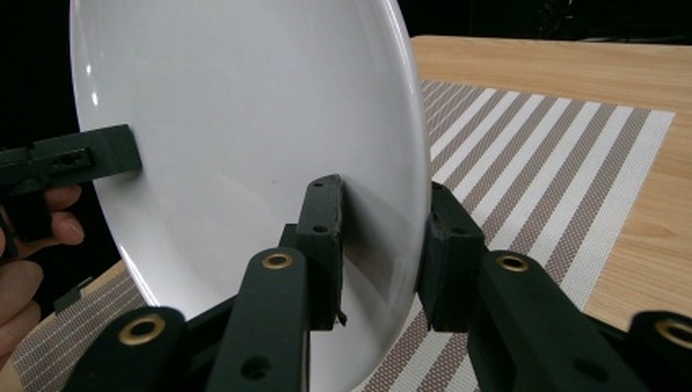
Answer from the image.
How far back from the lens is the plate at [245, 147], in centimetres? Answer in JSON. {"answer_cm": 13.7}
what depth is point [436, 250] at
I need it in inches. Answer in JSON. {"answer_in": 3.0}
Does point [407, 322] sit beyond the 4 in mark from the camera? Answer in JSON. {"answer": true}
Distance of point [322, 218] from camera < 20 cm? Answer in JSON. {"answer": true}
